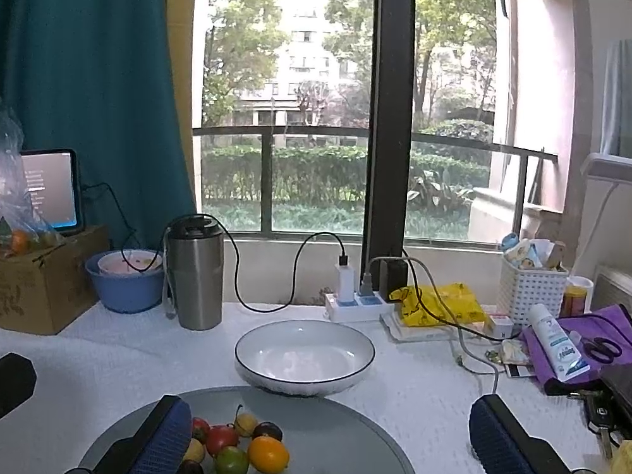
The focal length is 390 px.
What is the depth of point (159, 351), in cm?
51.6
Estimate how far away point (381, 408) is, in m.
0.423
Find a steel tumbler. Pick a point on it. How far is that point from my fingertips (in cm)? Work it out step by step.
Where the fingertips would meet: at (332, 397), depth ≈ 12.9 cm
Steel tumbler: at (195, 275), depth ≈ 55.6 cm
Ahead = object depth − fingertip depth = 55.6 − 12.9 = 42.7 cm
Right of the fingertips ≈ -20.0 cm
Down from the fingertips ≈ -5.8 cm
Distance = √(ahead² + right² + down²) = √(42.7² + (-20.0)² + (-5.8)²) = 47.5 cm
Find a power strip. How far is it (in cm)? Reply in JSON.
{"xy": [358, 302], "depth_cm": 66.0}
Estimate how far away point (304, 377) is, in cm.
47.2
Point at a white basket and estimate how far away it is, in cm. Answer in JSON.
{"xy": [533, 282], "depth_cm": 55.4}
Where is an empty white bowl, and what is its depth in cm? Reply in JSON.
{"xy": [304, 358], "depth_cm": 51.6}
